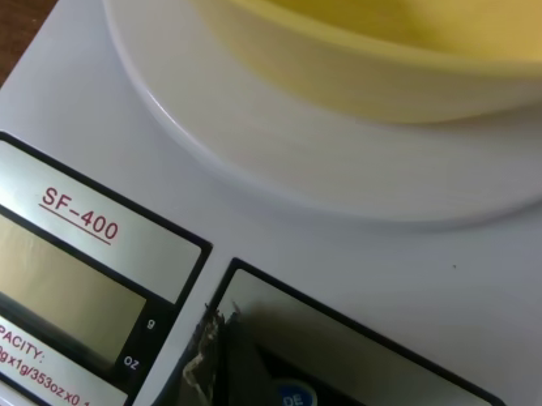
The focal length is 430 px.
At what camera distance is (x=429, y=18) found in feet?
0.306

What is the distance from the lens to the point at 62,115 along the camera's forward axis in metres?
0.106

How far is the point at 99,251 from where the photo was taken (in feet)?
0.337

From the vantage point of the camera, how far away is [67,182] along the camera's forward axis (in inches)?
4.11

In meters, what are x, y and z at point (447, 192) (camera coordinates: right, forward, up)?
(0.036, 0.092, 0.002)

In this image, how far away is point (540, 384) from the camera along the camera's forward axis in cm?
9.7

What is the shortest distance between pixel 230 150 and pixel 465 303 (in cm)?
6.2

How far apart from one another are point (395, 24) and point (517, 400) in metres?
0.085

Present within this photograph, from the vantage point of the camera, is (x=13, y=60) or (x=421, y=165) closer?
(x=421, y=165)

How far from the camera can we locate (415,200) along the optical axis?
3.61 inches

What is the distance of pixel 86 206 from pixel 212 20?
55 millimetres

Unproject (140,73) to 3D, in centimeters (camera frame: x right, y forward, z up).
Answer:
(-3.1, 9.6, 3.0)

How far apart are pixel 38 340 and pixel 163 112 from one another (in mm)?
65

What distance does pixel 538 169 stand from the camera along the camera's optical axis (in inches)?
3.64

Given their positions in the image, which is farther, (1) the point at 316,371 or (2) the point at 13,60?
(2) the point at 13,60

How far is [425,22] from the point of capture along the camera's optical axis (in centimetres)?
9.3

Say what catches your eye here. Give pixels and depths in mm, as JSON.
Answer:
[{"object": "buttons", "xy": [295, 405], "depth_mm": 98}, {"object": "display", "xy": [54, 270], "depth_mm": 103}, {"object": "scale", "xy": [73, 112], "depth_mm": 106}]
